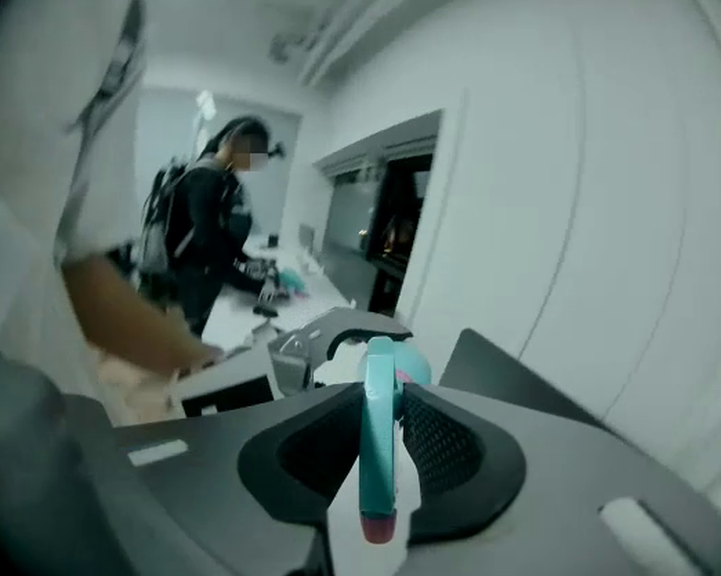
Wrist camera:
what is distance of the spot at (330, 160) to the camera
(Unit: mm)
Roughly 1920 millimeters
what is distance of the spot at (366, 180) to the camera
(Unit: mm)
Roughly 1539 millimeters
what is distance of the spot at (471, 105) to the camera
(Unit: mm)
Roughly 570 millimeters
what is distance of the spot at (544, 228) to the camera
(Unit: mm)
Roughly 435 millimeters
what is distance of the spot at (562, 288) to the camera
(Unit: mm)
Roughly 402 millimeters
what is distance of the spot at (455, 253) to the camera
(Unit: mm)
Roughly 701 millimeters
